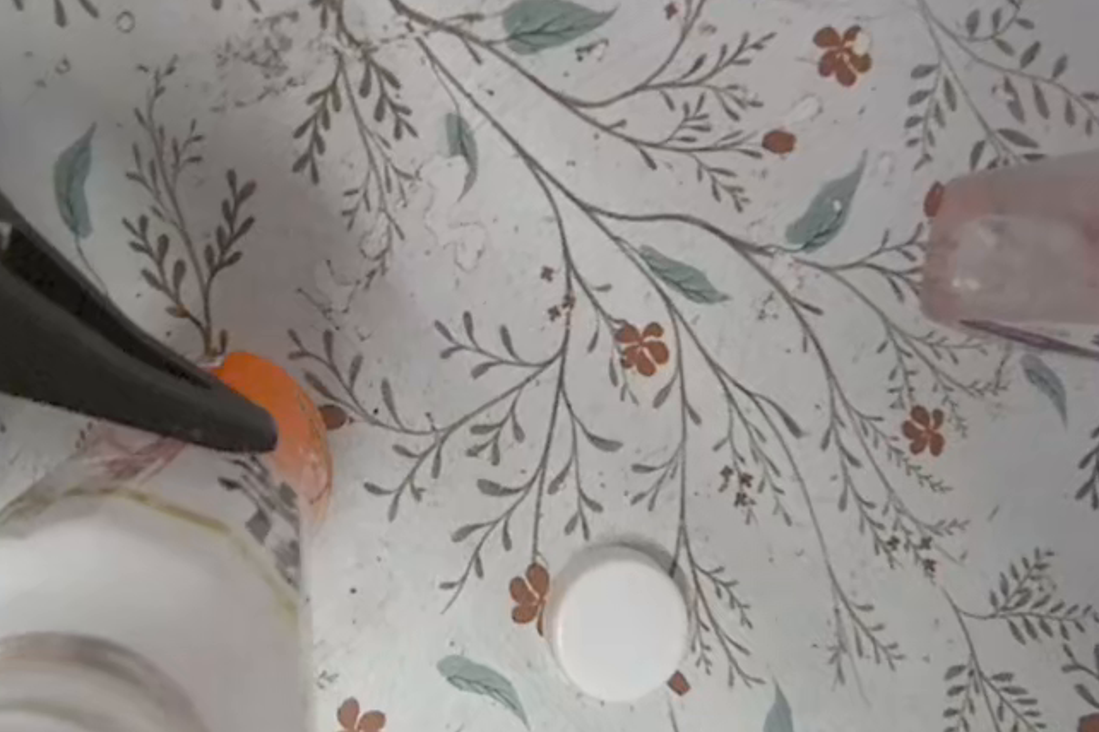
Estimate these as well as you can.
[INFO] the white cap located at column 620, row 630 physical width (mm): 39
